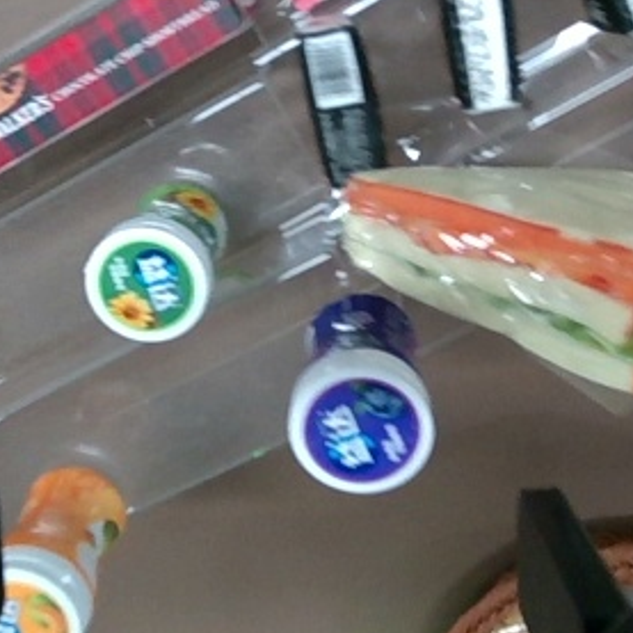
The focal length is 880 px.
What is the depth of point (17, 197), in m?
0.535
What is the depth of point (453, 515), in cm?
60.7
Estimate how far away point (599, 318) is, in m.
0.301
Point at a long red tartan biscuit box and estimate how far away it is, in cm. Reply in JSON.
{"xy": [183, 12], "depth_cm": 41.8}
